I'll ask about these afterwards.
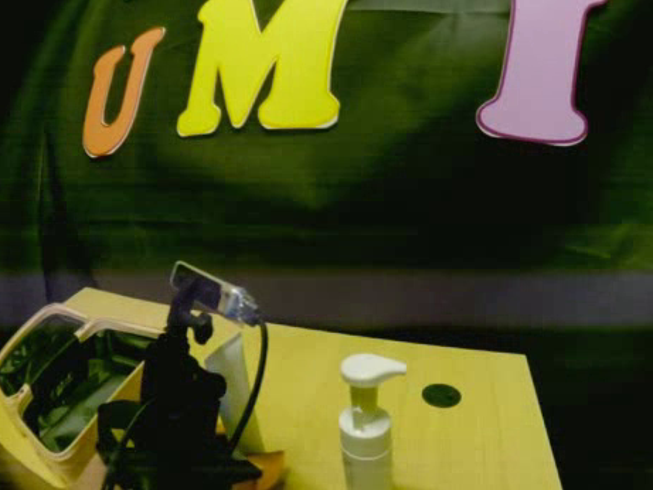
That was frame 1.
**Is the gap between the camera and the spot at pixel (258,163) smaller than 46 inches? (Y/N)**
Y.

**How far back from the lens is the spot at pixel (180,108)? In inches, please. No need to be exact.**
Roughly 34 inches.

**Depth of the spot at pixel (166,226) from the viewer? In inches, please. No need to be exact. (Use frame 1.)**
Roughly 36 inches.

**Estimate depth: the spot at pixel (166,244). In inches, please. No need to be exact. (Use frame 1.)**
Roughly 37 inches.

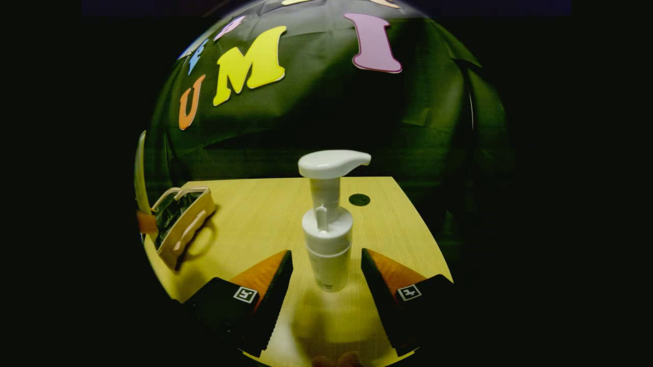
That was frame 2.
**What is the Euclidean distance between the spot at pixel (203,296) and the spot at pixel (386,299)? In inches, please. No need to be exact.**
Roughly 4 inches.

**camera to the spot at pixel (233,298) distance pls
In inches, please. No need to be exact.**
Roughly 3 inches.

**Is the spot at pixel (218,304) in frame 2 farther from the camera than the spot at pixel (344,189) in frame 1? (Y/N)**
N.

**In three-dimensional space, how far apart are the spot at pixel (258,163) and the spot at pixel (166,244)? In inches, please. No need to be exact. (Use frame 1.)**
Roughly 11 inches.

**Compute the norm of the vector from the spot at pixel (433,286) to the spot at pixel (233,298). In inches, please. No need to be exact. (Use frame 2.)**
Roughly 5 inches.

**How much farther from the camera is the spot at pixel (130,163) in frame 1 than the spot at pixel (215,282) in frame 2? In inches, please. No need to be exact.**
32 inches.

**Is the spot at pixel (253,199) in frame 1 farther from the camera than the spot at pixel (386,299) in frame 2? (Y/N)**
Y.

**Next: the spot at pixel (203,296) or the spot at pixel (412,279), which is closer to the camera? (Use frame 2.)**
The spot at pixel (203,296).

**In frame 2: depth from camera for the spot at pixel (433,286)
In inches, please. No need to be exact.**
Roughly 3 inches.

